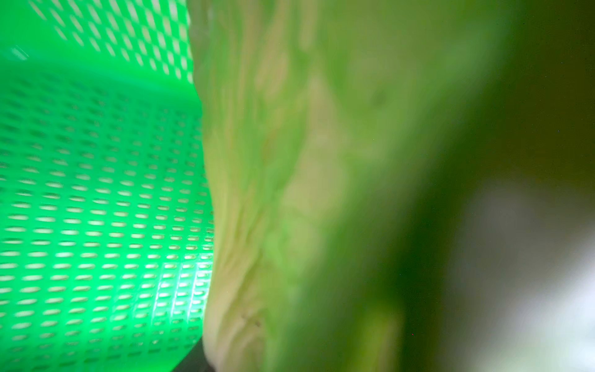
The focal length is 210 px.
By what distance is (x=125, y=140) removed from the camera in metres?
0.144

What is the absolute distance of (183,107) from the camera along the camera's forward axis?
0.159m

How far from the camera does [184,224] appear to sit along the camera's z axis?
0.162 metres

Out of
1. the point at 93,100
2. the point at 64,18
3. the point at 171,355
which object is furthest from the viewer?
the point at 171,355

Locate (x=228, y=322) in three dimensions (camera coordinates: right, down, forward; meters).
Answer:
(-0.018, 0.034, 0.051)

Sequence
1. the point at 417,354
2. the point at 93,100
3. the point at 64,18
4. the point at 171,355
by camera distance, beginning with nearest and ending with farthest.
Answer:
the point at 417,354 < the point at 64,18 < the point at 93,100 < the point at 171,355

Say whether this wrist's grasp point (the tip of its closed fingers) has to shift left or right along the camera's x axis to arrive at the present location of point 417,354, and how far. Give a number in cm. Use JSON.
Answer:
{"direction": "right", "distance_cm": 2.5}

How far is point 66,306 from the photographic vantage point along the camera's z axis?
0.133 meters

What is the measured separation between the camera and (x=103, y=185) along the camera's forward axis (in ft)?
0.457

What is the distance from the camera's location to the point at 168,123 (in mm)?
155

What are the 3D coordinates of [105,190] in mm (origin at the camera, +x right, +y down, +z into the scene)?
(-132, 9, 140)

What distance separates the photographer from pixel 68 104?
0.130 metres

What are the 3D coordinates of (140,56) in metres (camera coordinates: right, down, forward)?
(-0.104, -0.073, 0.134)

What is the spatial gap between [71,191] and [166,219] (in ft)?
0.182

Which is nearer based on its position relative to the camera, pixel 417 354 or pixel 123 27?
pixel 417 354

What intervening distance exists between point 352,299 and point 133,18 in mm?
167

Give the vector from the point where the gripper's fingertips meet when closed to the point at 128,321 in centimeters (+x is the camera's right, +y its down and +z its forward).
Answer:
(-12.2, 4.5, 5.3)

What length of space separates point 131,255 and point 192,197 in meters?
0.054

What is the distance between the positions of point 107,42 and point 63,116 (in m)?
0.052

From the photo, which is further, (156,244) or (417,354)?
(156,244)

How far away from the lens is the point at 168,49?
133 mm

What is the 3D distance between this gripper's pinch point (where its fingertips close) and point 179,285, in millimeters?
119

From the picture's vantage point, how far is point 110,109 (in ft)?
0.459

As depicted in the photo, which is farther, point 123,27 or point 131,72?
point 131,72

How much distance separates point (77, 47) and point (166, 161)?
0.251ft

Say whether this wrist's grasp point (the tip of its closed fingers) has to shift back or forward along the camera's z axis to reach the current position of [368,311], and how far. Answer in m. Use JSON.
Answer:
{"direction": "back", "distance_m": 0.055}

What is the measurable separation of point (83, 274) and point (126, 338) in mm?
52
